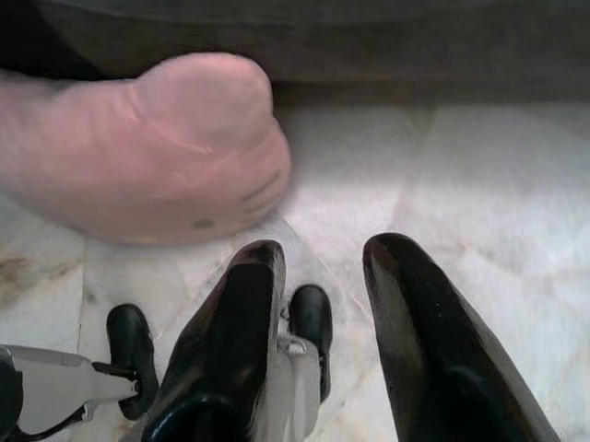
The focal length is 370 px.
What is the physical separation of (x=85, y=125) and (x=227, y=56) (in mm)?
175

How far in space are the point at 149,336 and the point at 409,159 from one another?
0.56 meters

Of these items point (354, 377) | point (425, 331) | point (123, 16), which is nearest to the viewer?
point (425, 331)

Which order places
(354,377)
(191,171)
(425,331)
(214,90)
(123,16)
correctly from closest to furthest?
(425,331), (123,16), (214,90), (191,171), (354,377)

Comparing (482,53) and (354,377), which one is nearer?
(482,53)

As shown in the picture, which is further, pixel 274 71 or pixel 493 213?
pixel 493 213

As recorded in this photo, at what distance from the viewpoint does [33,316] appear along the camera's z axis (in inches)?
26.89

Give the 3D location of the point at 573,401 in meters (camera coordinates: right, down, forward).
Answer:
(0.460, 0.309, 0.614)

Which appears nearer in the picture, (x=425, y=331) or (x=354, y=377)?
(x=425, y=331)

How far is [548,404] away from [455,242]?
30.1cm

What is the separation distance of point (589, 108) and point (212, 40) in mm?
719

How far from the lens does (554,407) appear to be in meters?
0.61

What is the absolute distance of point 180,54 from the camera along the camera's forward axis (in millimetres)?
364

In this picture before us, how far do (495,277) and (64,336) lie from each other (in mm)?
771

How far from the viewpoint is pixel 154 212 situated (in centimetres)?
49.3

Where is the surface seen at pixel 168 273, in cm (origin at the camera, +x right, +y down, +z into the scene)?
(-22.6, 10.7, 67.2)

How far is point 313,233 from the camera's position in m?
0.67

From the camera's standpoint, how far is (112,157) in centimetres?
41.6

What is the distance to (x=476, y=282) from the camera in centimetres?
64.4

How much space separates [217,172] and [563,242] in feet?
1.97

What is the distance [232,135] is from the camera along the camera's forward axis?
16.76 inches

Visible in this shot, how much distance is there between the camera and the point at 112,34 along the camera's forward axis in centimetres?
34.1

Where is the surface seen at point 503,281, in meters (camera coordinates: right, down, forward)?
(0.362, 0.115, 0.642)
